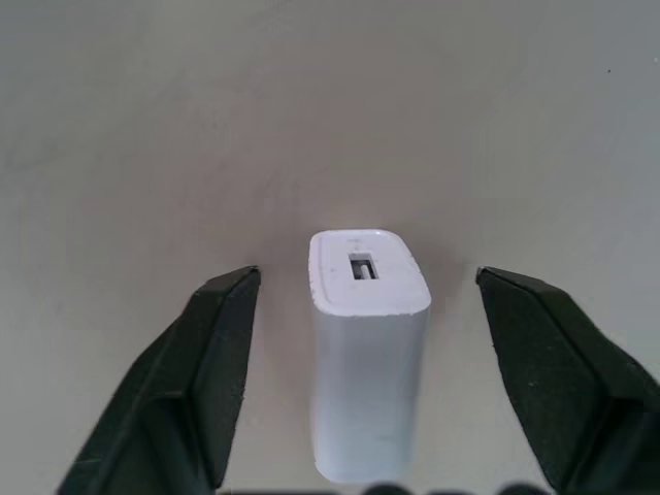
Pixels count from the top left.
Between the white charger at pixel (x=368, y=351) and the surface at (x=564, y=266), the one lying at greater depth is the surface at (x=564, y=266).
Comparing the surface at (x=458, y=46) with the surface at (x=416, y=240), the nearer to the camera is the surface at (x=458, y=46).
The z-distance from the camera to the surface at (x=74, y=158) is 9 centimetres.
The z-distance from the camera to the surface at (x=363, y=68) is 9 centimetres.
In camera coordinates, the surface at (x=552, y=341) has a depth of 7 centimetres.
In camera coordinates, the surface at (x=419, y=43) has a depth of 9 centimetres.
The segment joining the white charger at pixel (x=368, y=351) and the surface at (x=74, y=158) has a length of 8 centimetres.
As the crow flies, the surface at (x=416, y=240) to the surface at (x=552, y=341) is 4 centimetres.
